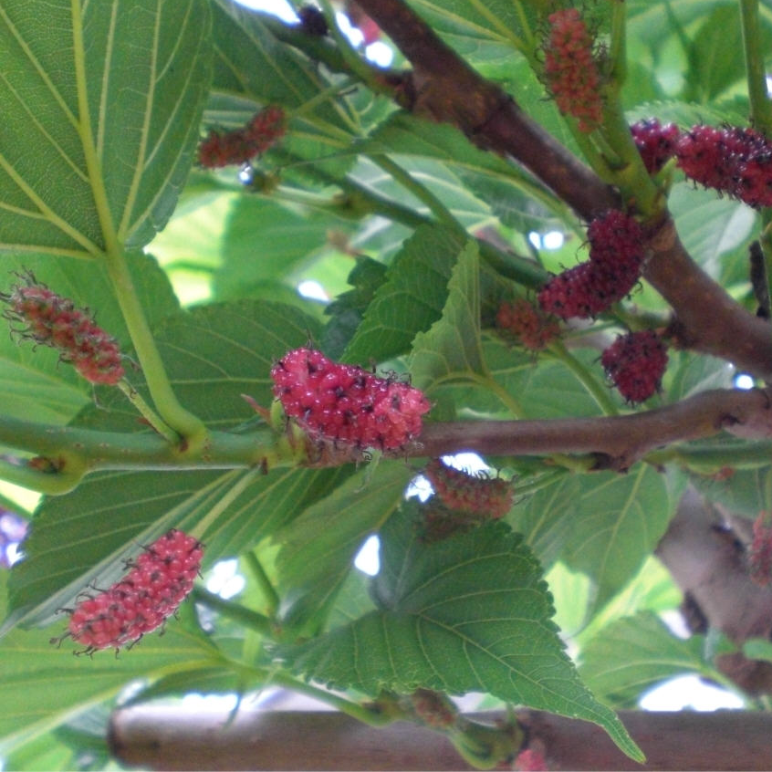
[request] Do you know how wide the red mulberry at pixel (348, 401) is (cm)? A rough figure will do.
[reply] approx. 1 cm
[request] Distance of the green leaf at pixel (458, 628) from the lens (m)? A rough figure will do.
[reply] approx. 0.29 m
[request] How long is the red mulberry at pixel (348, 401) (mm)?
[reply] approx. 23 mm
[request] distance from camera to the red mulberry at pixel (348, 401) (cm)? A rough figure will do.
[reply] approx. 23 cm
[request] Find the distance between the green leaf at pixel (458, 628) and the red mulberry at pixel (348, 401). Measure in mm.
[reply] approx. 73 mm
